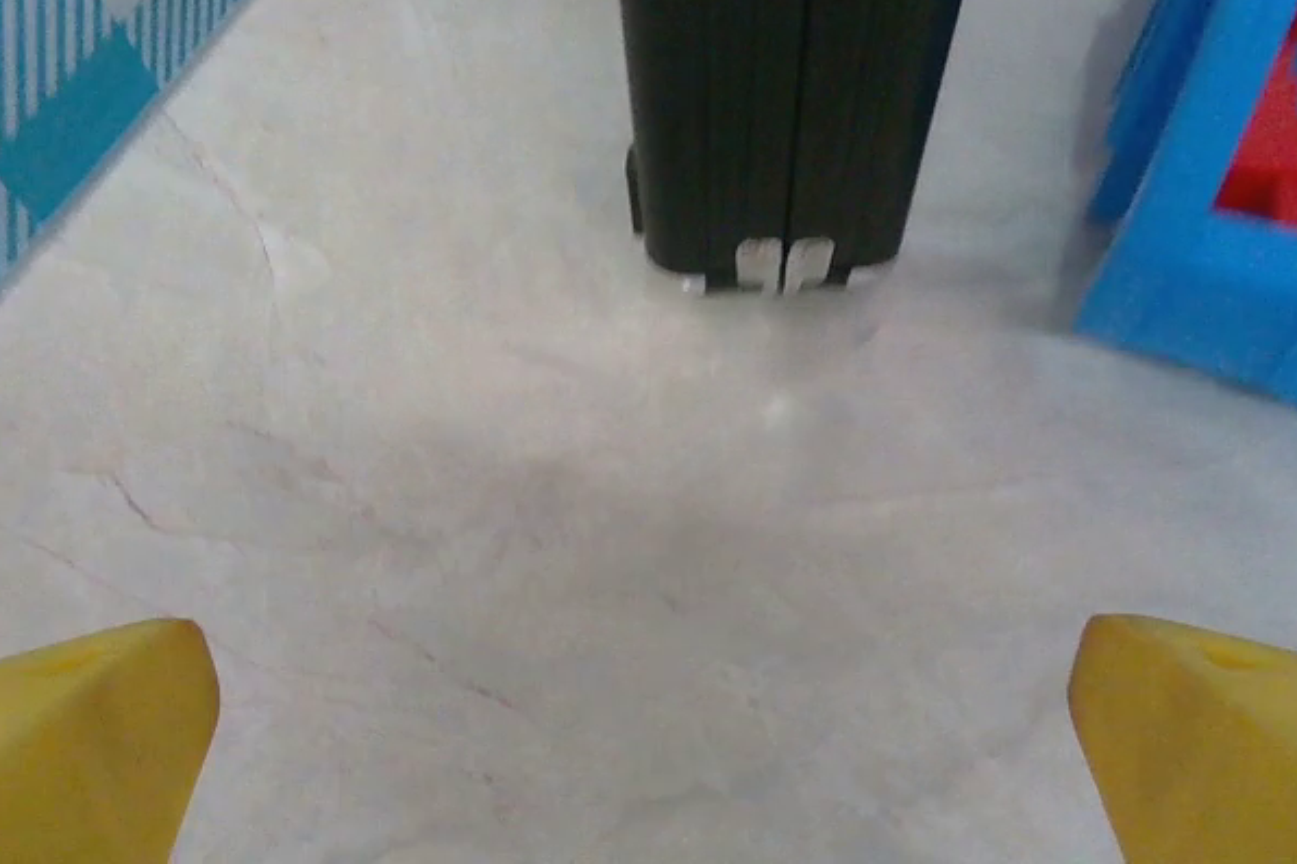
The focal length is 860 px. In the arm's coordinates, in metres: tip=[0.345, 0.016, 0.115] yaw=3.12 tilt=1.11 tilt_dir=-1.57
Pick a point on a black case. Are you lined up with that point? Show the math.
Black case: pixel (804, 38)
Where the gripper would land if lowered vertically: (664, 813)
Offset right in the picture: about 0.032 m
Offset up in the picture: about 0.111 m
Picture right, in the arm's axes = (cos(yaw), sin(yaw)) = (cos(3.12), sin(3.12)) = (-1.000, 0.022)
Picture up, in the arm's axes = (-sin(yaw), cos(yaw)) = (-0.022, -1.000)
Move = offset right * picture right + offset up * picture up = 0.032 * (-1.000, 0.022) + 0.111 * (-0.022, -1.000) = (-0.034, -0.110) m
New position = tip + move = (0.345, 0.016) + (-0.034, -0.110) = (0.311, -0.094) m
Distance to move = sqrt((-0.034)^2 + (-0.110)^2) = 0.115 m
Lined up (within 0.02 m)? 0.115 >= 0.02, so no
